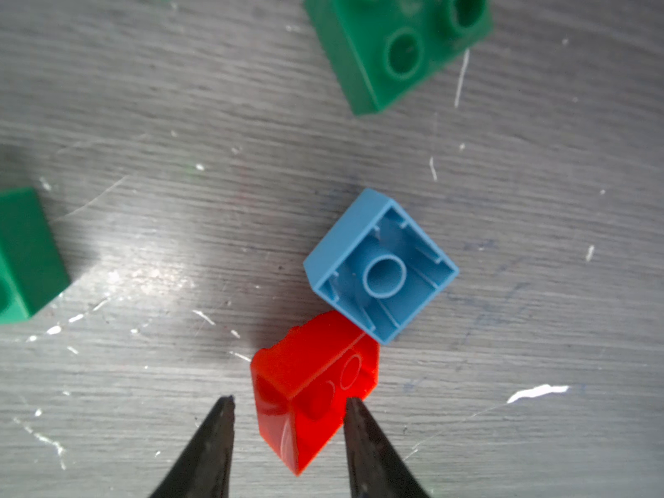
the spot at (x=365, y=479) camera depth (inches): 3
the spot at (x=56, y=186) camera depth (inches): 3
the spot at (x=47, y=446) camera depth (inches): 4
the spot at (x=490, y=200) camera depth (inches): 4
